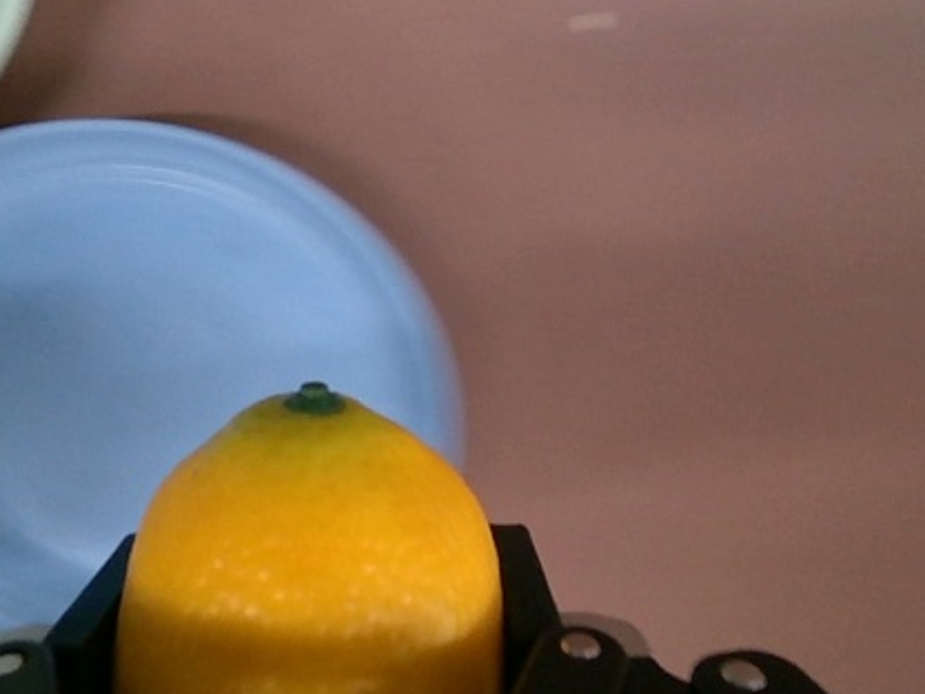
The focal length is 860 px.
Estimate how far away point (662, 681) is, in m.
0.111
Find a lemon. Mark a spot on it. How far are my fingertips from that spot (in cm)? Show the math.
Where the fingertips would meet: at (323, 564), depth ≈ 16.4 cm
Lemon: at (313, 608), depth ≈ 10.5 cm
Ahead = object depth − fingertip depth = 10.5 − 16.4 = -5.9 cm
Right of the fingertips ≈ 0.3 cm
Down from the fingertips ≈ -1.6 cm
Distance = √(ahead² + right² + down²) = √((-5.9)² + 0.3² + (-1.6)²) = 6.1 cm
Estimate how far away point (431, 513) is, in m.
0.117
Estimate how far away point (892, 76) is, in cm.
26.9
